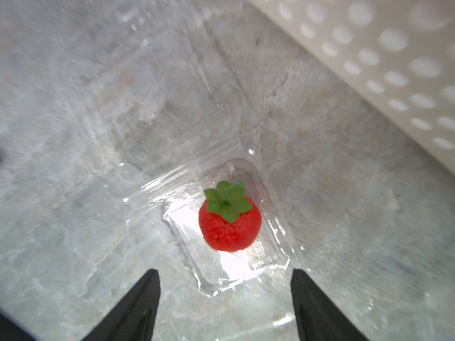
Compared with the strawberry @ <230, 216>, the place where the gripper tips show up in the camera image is lower.
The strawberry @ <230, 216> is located 3.2 centimetres from the end effector's fingertips.
